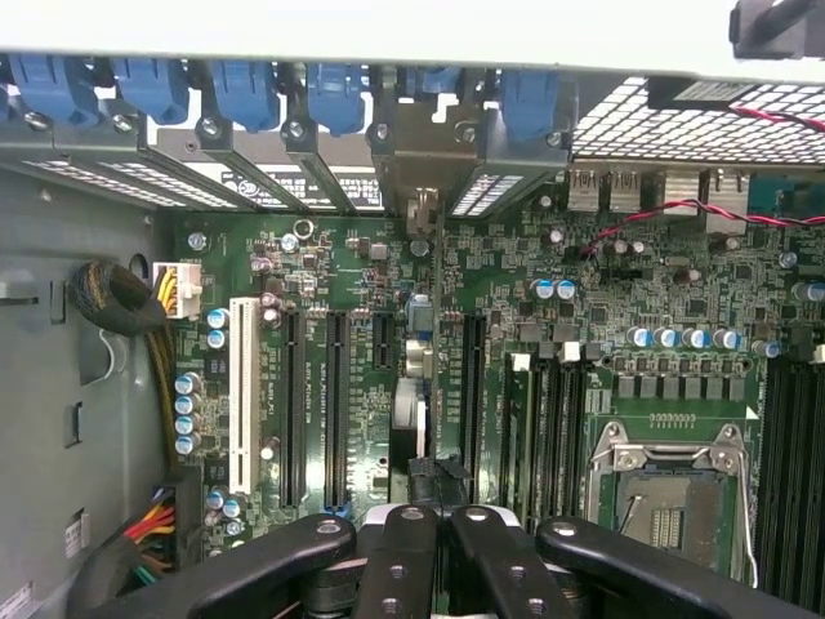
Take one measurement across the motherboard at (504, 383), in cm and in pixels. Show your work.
Physical size ~ 27.3 cm
Opposite edges: (177, 367), (764, 396)
Size in the image = sqrt((764 - 177)**2 + (396 - 367)**2) = 588 px
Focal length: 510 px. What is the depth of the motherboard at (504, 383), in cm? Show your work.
Distance = focal length * physical size / size in the image = 510 * 27.3 / 588 = 23.7 cm
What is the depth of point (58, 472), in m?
0.166
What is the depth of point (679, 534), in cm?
23.8
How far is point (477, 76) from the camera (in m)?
0.113
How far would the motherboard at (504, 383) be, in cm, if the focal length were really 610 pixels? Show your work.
Distance = focal length * physical size / size in the image = 610 * 27.3 / 588 = 28.3 cm
